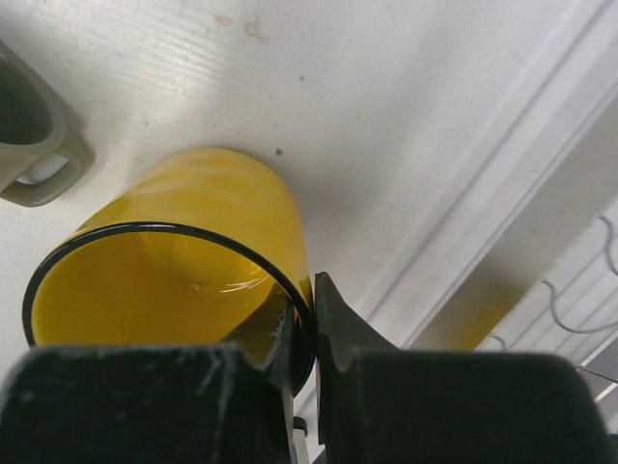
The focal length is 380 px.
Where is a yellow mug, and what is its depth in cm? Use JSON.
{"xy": [177, 261], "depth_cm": 18.3}
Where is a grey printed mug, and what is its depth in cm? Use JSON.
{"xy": [33, 128], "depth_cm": 14.6}
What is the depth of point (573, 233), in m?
0.237
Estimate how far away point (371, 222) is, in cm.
21.0
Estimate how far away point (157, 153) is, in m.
0.174
